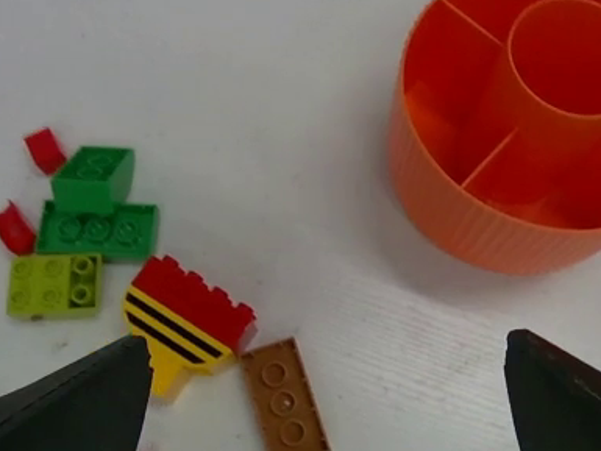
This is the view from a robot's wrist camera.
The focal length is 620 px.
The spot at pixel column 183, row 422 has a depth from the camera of 32.6 centimeters.
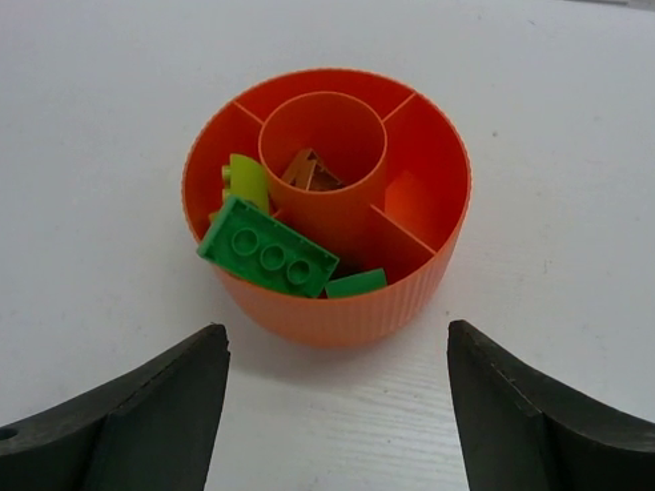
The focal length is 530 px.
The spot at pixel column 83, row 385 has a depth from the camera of 32.4 centimeters.
